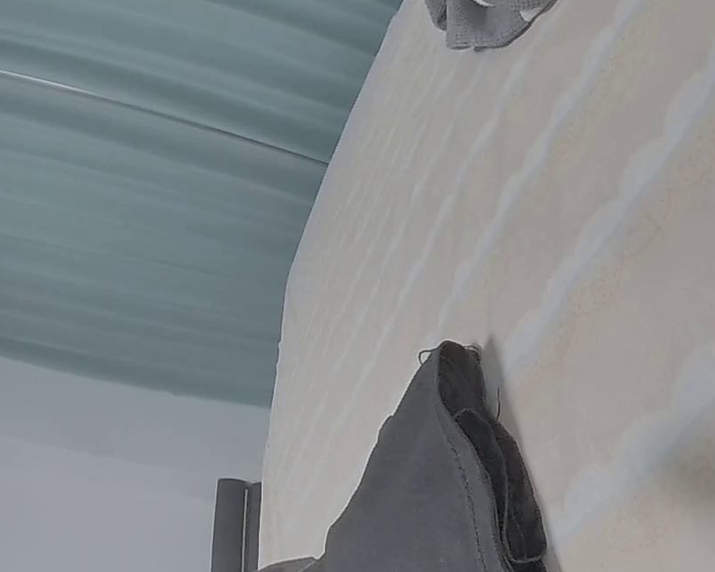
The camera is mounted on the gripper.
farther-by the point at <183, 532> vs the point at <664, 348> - 2287 mm
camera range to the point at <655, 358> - 115 mm
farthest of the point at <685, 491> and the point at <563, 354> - the point at <563, 354>
